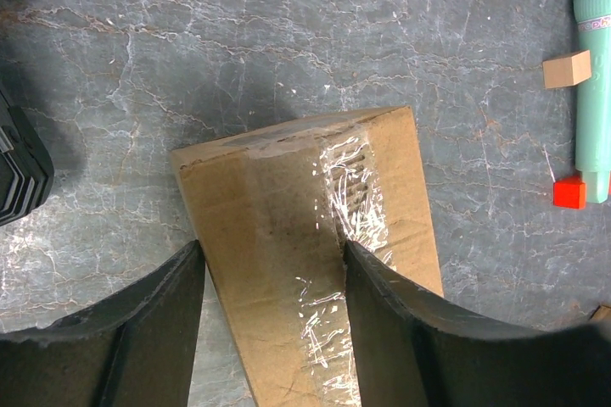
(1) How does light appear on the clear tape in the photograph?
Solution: As bright, glossy reflections
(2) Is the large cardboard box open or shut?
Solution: Shut
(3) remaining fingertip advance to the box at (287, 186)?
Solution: 0.9 centimeters
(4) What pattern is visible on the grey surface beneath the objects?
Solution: Irregular, crack-like veins
